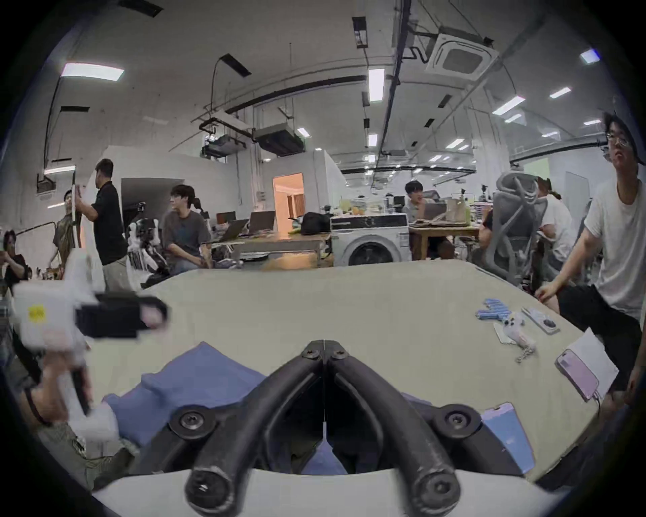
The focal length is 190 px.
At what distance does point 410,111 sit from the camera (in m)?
5.814

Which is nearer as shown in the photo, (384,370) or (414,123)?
(384,370)

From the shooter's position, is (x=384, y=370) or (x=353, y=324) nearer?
(x=384, y=370)

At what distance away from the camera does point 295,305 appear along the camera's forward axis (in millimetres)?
674

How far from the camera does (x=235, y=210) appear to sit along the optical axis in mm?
5885

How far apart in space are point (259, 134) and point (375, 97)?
3.270 metres

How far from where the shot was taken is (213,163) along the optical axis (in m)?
4.983

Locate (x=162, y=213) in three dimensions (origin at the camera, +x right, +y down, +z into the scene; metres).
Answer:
(-4.547, -1.278, 4.068)

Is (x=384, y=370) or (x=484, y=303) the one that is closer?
(x=384, y=370)

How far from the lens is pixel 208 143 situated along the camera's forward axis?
449.0 cm

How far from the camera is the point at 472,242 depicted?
1.211 meters

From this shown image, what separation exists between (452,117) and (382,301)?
27.219 ft

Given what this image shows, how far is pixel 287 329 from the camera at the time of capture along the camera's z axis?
523 millimetres

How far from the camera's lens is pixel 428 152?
6.953 m

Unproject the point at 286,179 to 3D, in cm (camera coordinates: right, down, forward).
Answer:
(-130.3, -282.1, 637.6)

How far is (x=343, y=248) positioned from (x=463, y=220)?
994 mm

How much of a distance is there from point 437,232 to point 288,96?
6.749m
